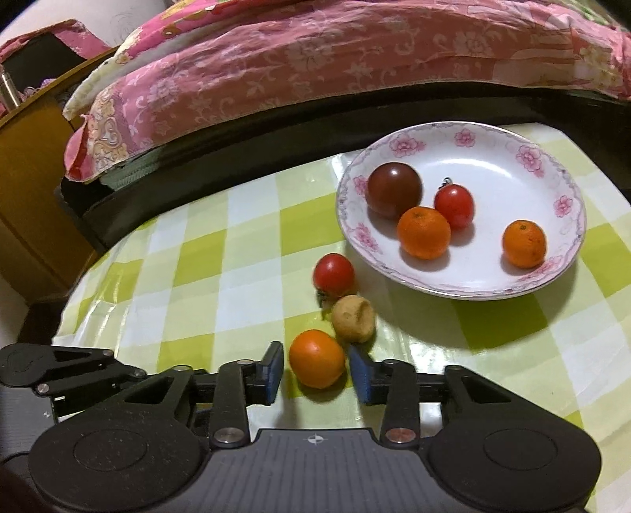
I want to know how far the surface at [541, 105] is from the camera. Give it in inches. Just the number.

8.3

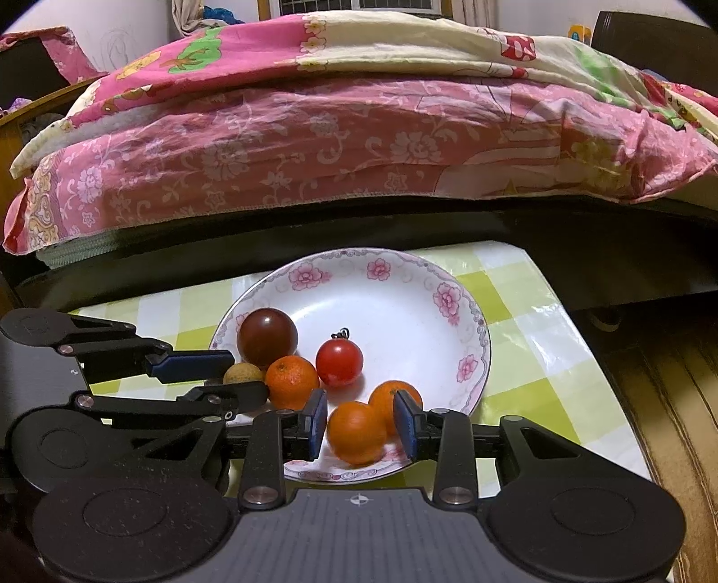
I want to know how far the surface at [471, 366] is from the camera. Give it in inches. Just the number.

7.3

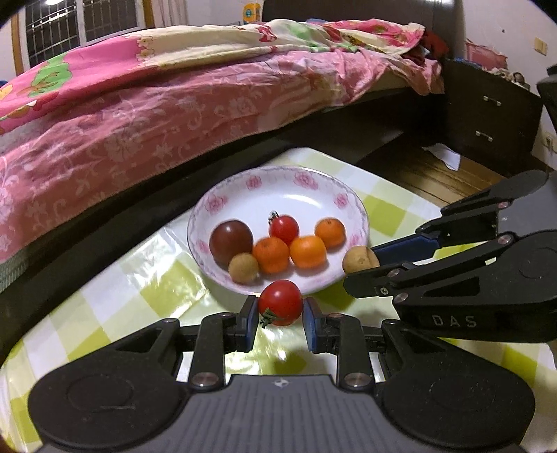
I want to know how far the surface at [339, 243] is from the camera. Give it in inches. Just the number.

9.9

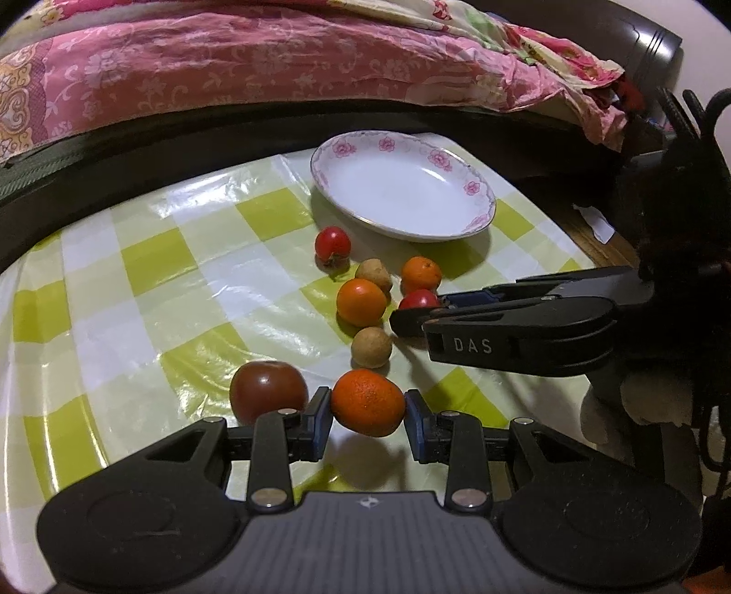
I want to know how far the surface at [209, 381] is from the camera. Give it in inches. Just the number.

7.4

